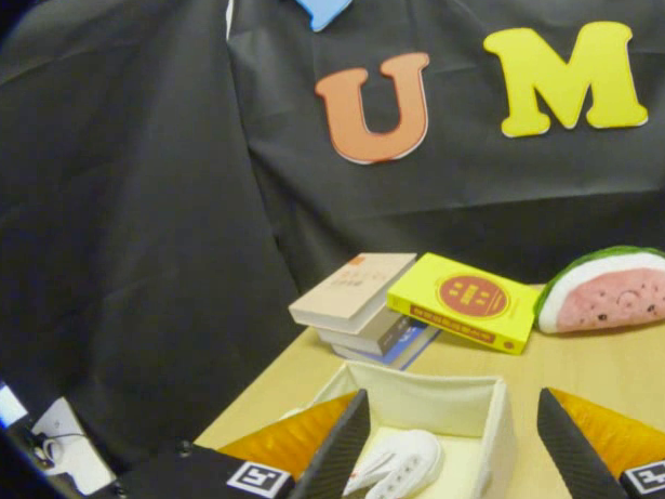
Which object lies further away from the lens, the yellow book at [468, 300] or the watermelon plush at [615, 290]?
the yellow book

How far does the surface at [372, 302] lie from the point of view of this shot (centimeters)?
64.5 centimeters

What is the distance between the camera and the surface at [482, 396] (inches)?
12.5 inches

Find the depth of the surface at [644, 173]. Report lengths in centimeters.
52.3 centimeters

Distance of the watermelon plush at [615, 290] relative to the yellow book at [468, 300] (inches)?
10.3 inches

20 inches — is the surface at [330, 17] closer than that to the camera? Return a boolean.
false

